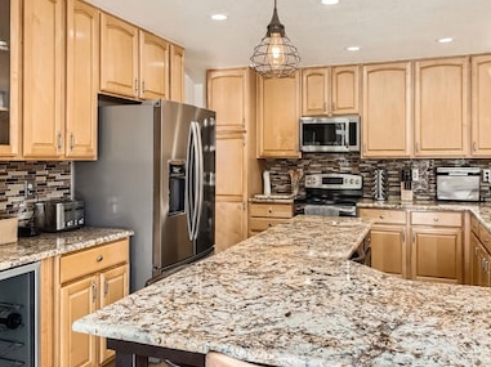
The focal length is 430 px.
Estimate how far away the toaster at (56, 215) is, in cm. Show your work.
Edges: (33, 217), (84, 213)
Actual span ~ 32.1 cm
Apparent span = sqrt((84 - 33)**2 + (217 - 213)**2) = 51 px
Depth = focal length * actual span / apparent span = 430 * 32.1 / 51 = 270.6 cm
